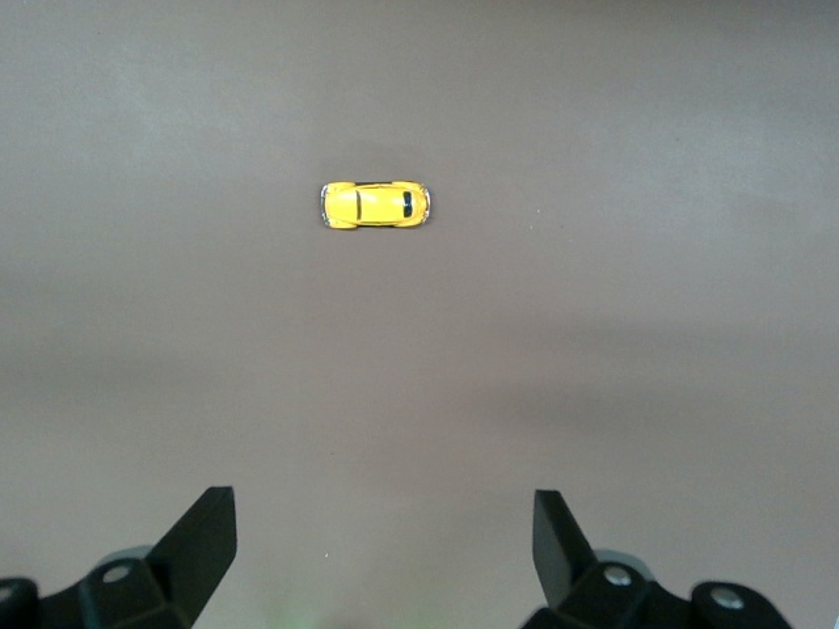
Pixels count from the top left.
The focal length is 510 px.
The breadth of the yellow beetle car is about 44 millimetres.
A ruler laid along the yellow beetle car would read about 111 millimetres.
